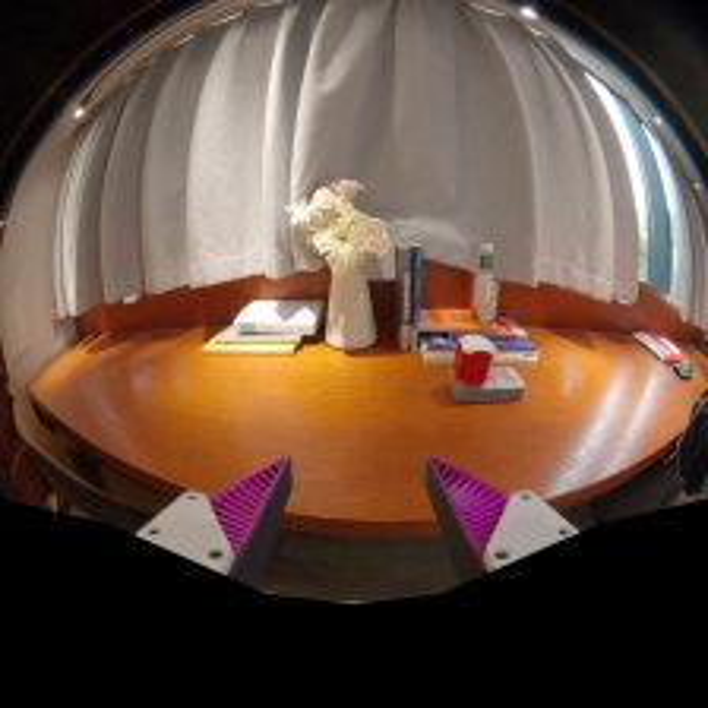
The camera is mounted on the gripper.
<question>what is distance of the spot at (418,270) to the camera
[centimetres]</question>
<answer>approx. 55.4 centimetres</answer>
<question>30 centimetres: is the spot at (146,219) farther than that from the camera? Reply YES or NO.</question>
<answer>YES</answer>
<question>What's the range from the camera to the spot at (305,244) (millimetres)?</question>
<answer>approx. 577 millimetres</answer>
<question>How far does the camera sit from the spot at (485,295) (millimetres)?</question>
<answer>approx. 583 millimetres</answer>
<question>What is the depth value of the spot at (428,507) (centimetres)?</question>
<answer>approx. 27.3 centimetres</answer>
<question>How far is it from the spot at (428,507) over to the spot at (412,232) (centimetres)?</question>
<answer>approx. 63.9 centimetres</answer>
